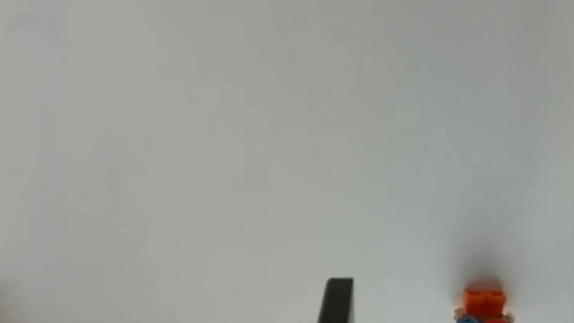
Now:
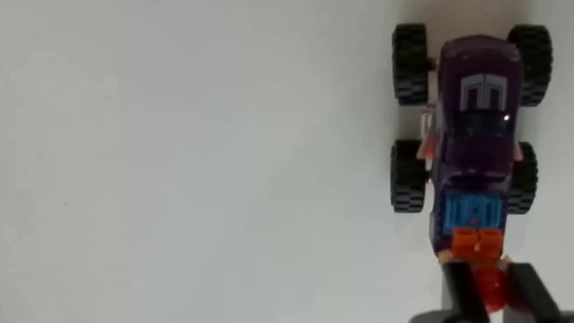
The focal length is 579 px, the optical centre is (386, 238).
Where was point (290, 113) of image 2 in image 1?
[525, 275]
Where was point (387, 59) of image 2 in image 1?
out of view
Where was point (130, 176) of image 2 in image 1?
[362, 318]
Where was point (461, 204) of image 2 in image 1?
out of view
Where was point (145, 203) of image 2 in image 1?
out of view
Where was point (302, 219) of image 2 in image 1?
out of view
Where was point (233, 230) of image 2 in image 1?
out of view
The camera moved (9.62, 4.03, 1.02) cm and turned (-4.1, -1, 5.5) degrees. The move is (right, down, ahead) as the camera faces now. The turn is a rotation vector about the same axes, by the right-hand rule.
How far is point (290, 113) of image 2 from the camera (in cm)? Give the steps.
In image 1: (525, 275)
Lens distortion: small
Corrected for the turn = (525, 275) rotated by (4.1, 1, -5.5) degrees = (536, 220)
Parallax in x = 536 - 290 = 246 px
Pixels from centre = 536 - 386 = 150 px
Depth = (focal length * move right - pixels from centre * move ahead) / parallax = (579 * 9.62 - 150 * 1.02) / 246 = (5569.98 - 153) / 246 = 5416.98 / 246 = 22.0 cm
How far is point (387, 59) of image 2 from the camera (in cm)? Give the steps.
In image 1: out of view, so can't triangulate
Depth ≈ 21.5 cm
